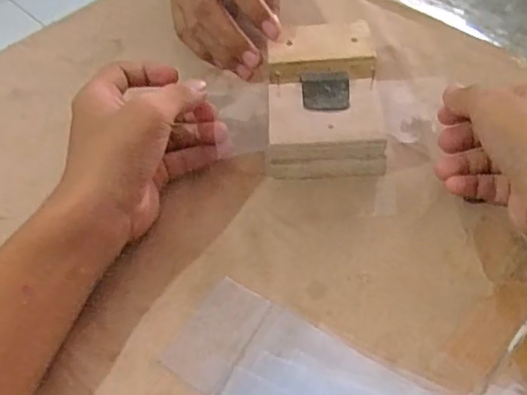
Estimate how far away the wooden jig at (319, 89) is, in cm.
40.9
